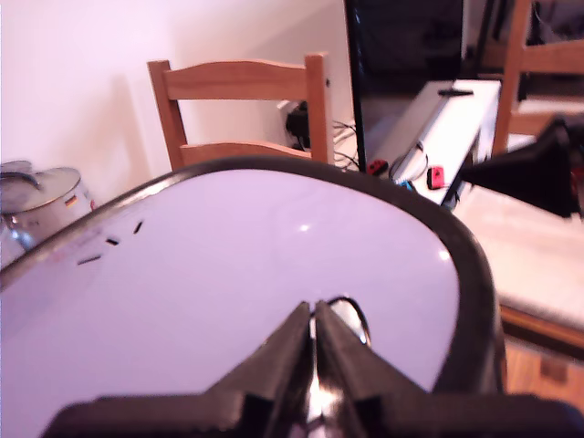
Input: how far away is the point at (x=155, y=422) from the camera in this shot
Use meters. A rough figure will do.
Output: It's roughly 0.05 meters from the lens.
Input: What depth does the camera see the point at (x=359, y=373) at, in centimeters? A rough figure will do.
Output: About 9 centimeters.
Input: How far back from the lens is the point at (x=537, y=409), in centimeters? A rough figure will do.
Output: About 5 centimeters.
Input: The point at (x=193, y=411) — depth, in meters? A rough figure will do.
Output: It's about 0.06 meters away.
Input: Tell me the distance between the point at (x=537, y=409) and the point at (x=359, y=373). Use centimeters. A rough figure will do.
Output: Just about 4 centimeters.
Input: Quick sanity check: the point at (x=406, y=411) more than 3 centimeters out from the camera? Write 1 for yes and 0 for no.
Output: 1
